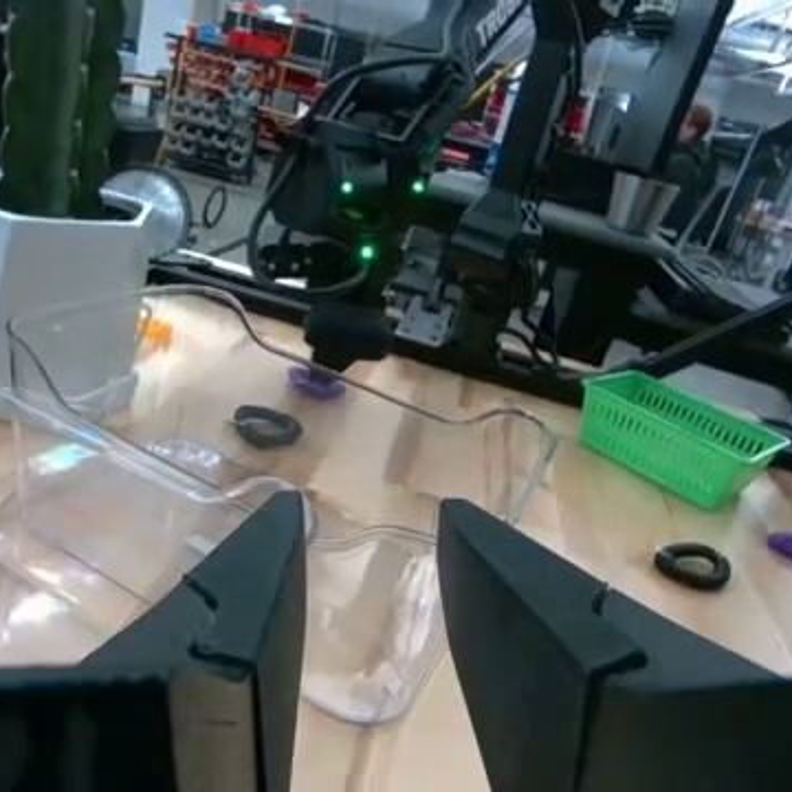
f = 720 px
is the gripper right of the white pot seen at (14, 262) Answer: Yep
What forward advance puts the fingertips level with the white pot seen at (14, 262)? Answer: 322 millimeters
